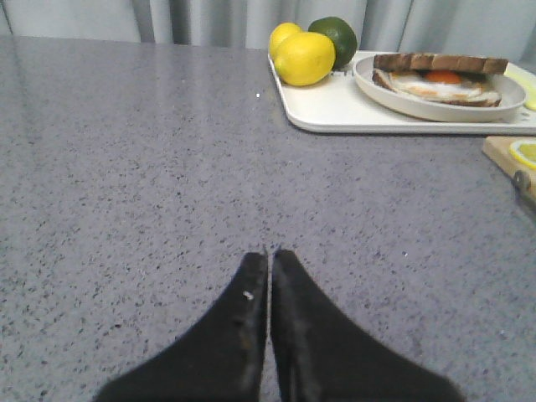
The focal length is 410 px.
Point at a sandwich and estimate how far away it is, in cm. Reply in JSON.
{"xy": [444, 79], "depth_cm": 47.6}
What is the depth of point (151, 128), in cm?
39.7
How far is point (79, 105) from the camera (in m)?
0.430
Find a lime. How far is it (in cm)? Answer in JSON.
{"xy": [333, 27], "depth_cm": 55.2}
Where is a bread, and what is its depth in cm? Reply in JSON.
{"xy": [389, 62], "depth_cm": 48.5}
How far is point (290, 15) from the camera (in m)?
0.678
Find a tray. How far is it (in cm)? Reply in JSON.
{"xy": [332, 106], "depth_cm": 46.7}
